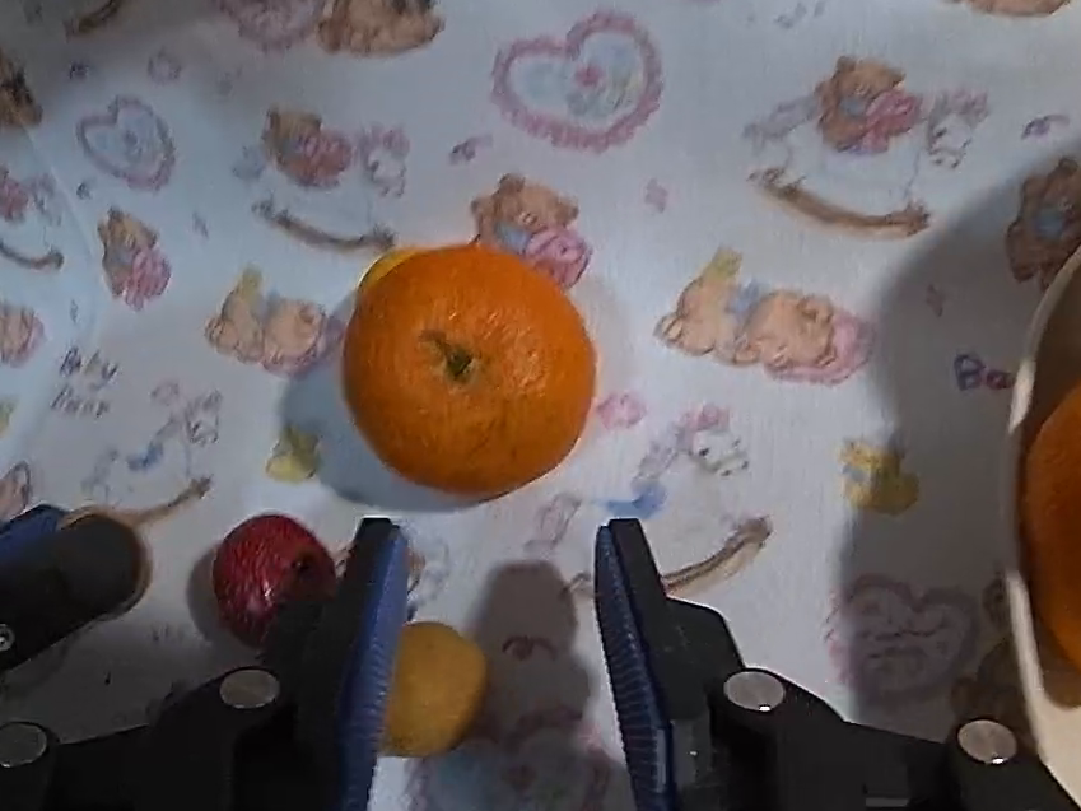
Which horizontal direction in the image must a gripper holding the mandarin at x=467, y=350 go to deliver it to the small red fruit at x=269, y=563, left or right?
left
Would pulling the mandarin at x=467, y=350 toward the small red fruit at x=269, y=563 mean dragging it to the left in the image?
yes
